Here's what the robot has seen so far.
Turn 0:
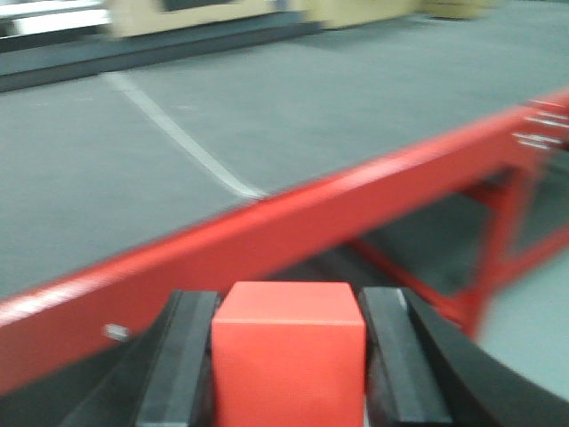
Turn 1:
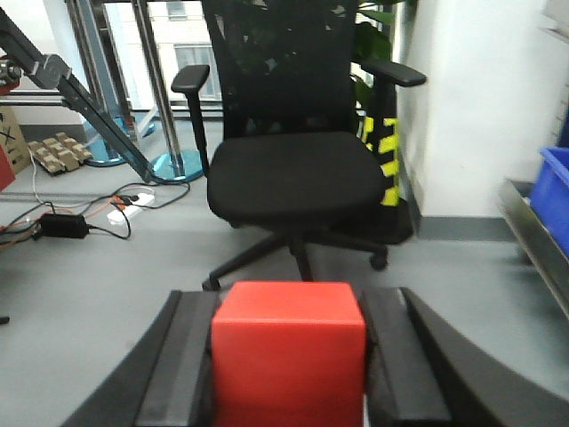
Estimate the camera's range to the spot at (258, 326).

8.9 cm

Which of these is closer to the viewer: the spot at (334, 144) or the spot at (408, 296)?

the spot at (408, 296)

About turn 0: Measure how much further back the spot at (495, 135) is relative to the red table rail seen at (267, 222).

20.3 cm

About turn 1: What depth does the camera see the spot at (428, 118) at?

153.5 cm

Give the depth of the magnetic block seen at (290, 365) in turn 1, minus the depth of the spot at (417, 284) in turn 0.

-123.4 cm

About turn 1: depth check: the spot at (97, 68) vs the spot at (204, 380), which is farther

the spot at (97, 68)

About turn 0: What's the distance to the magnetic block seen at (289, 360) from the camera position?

9.6 cm

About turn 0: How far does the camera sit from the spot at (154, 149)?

76.6 cm

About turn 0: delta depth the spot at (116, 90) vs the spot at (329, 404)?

99.6 cm

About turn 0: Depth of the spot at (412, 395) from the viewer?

7.8 cm

